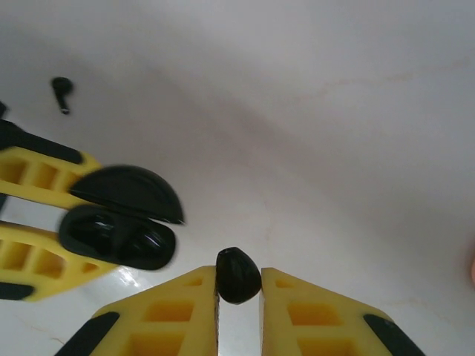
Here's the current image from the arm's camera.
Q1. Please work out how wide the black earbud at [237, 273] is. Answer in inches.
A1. approx. 0.5 inches

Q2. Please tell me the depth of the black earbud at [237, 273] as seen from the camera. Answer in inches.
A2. approx. 3.3 inches

